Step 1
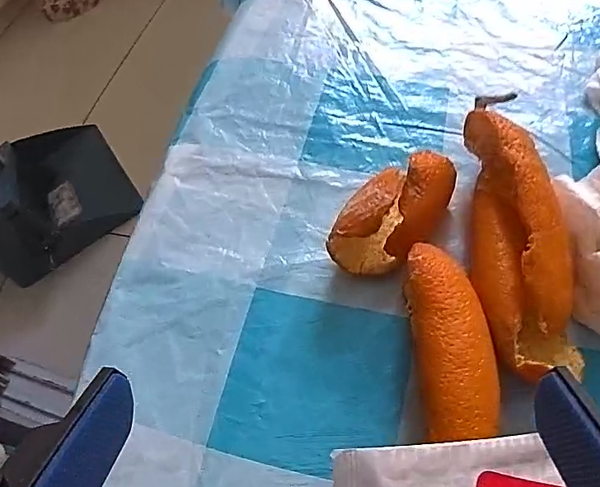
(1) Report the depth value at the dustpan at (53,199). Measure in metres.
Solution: The depth is 0.761 m.
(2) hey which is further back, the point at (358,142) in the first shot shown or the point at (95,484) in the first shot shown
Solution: The point at (358,142) in the first shot shown lies farther out.
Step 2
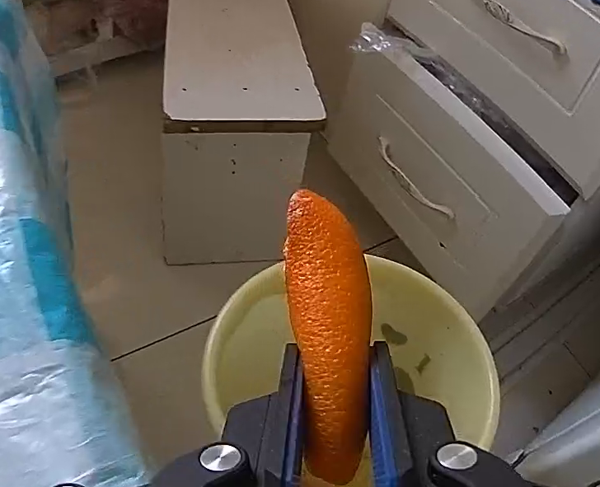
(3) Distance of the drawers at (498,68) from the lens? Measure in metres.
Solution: The drawers at (498,68) sits about 0.470 m away.
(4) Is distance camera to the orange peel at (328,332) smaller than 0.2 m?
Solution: yes
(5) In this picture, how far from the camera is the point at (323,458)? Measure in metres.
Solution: Estimated at 0.107 m.
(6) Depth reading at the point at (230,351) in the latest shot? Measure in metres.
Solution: Somewhere near 0.381 m.
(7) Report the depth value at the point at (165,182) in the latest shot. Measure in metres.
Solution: Roughly 0.565 m from the viewpoint.
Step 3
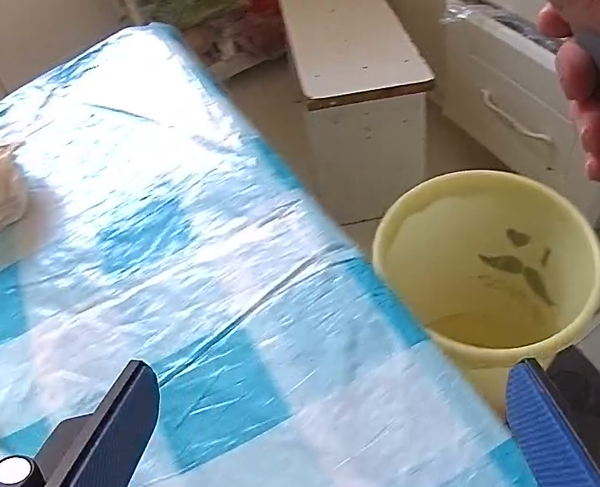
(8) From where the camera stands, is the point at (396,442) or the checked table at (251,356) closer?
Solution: The nearer one is the point at (396,442).
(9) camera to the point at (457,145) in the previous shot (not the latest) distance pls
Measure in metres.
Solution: 0.511 m, roughly.
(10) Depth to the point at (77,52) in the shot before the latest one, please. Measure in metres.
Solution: Close to 0.810 m.
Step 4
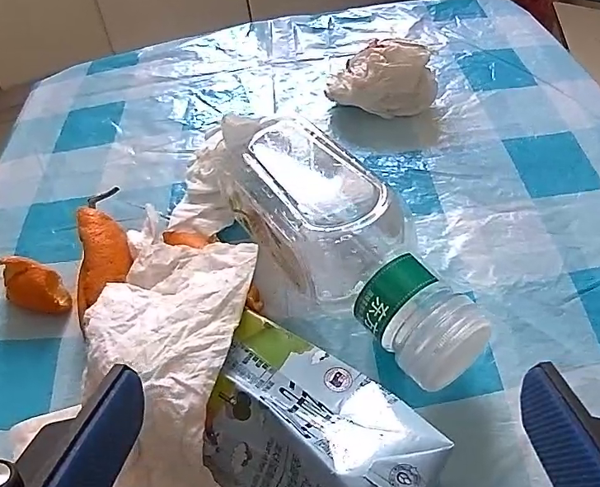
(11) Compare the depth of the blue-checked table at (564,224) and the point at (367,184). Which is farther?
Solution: The farther one is the blue-checked table at (564,224).
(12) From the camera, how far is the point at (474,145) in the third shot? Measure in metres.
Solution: Its depth is about 0.879 m.
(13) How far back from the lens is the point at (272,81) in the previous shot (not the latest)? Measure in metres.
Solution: Close to 1.067 m.
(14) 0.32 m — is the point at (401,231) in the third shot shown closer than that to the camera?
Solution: no
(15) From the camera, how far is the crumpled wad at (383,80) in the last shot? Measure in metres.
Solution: It's roughly 0.327 m from the lens.
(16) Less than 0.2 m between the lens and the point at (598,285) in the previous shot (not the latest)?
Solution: no
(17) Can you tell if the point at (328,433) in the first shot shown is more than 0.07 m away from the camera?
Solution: yes
